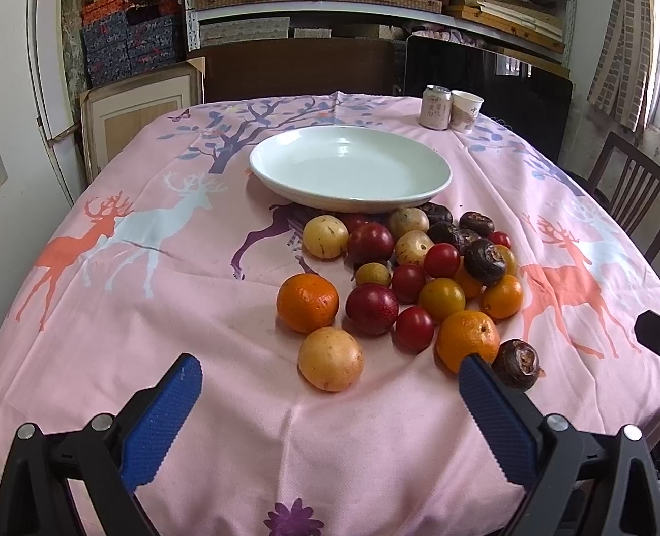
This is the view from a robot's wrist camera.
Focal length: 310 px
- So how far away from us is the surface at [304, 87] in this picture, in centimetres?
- Approximately 117.5 centimetres
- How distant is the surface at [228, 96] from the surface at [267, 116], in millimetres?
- Approximately 742 millimetres
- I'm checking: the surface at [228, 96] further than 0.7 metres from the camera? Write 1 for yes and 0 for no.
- 1
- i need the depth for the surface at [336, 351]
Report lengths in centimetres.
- Approximately 19.1 centimetres
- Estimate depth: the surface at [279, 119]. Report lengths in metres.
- Approximately 0.592 metres
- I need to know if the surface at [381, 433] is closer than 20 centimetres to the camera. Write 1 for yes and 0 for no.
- 1
